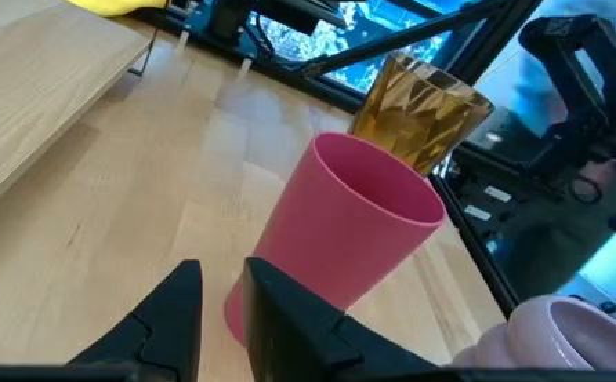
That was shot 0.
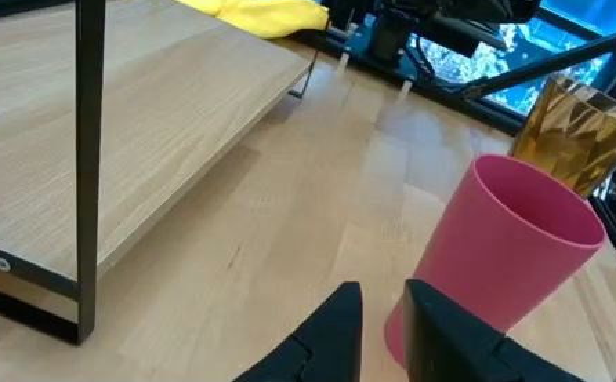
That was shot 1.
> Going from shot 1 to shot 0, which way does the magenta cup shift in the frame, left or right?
left
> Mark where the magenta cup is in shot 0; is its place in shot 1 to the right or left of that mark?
right
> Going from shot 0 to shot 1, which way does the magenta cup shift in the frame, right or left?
right
